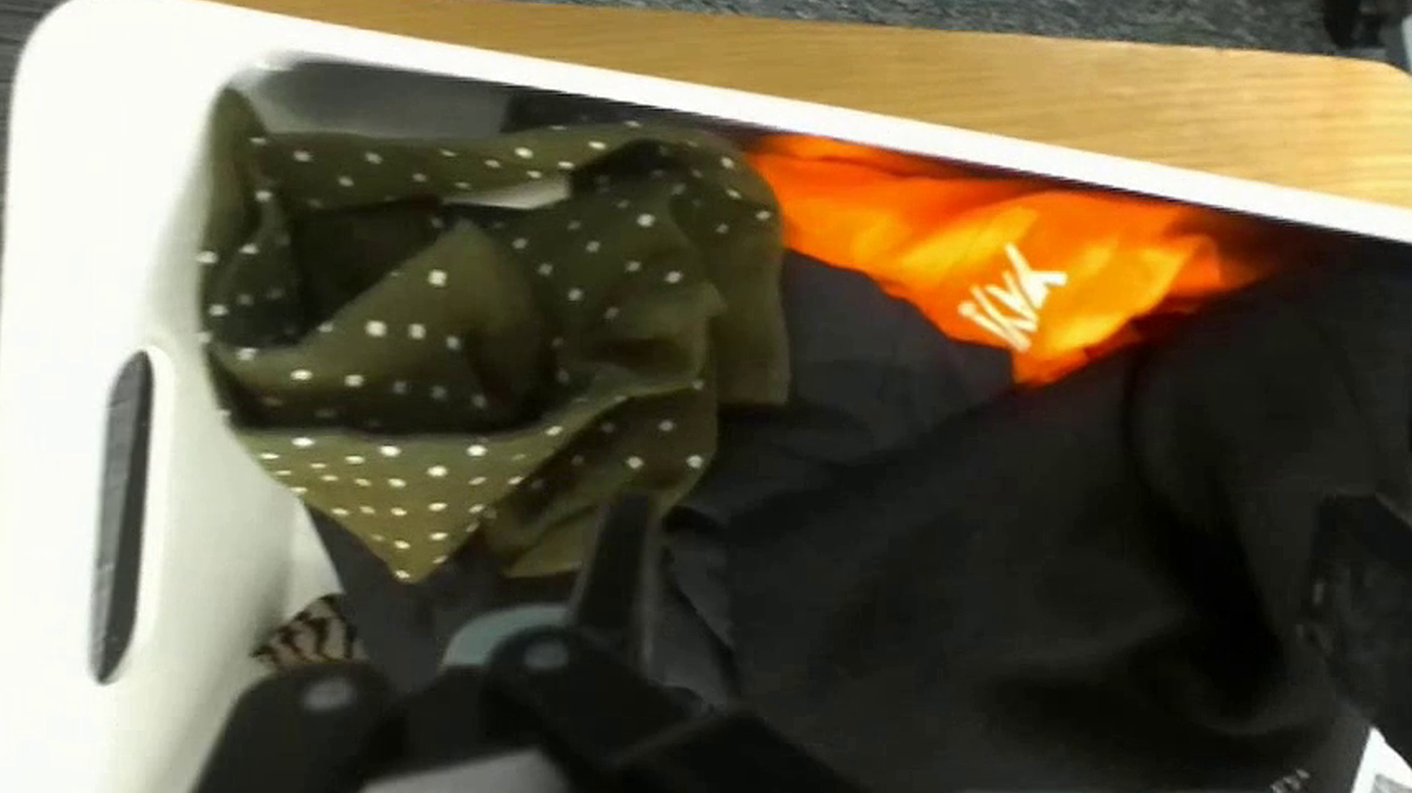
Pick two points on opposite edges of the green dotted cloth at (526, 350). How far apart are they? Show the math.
Real size ≈ 16.3 cm
Opposite edges: (205, 328), (786, 368)
Size in the image = √((786 − 205)² + (368 − 328)²) = 582 px
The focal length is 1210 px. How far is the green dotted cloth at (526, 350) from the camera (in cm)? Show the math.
Depth = focal length × real size ÷ size in the image = 1210 × 16.3 ÷ 582 = 33.9 cm
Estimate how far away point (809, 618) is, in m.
0.346
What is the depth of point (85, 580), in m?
0.345
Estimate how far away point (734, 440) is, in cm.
37.3
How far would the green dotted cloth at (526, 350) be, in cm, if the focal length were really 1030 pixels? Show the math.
Depth = focal length × real size ÷ size in the image = 1030 × 16.3 ÷ 582 = 28.8 cm
